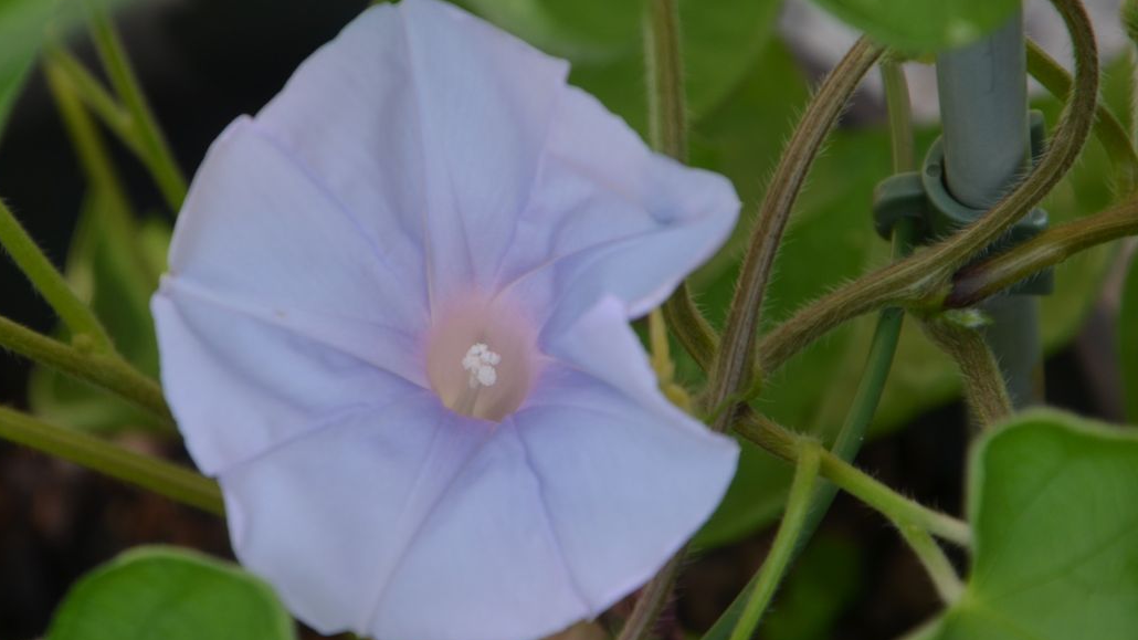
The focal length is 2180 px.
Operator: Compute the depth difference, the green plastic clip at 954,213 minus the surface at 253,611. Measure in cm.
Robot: Approx. 4.6cm.
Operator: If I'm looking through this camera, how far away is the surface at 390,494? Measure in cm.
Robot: Approx. 26.8cm.
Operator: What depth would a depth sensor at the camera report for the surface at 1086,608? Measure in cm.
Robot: Approx. 25.8cm.
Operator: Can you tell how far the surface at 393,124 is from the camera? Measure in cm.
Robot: Approx. 27.8cm.
